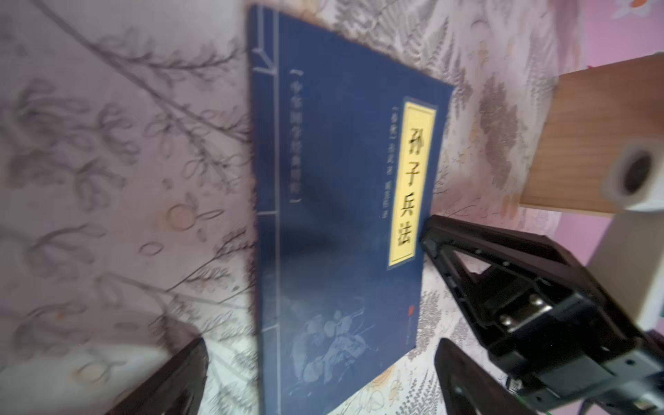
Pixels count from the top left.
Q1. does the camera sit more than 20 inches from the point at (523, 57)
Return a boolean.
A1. False

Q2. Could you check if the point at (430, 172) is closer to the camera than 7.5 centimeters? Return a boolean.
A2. False

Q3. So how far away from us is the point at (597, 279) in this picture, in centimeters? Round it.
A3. Close to 14 centimeters.

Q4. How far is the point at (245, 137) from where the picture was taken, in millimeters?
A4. Approximately 94 millimeters.

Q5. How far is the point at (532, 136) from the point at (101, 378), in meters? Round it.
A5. I'd say 0.46 meters.

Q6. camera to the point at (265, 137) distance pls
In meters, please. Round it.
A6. About 0.10 meters from the camera.

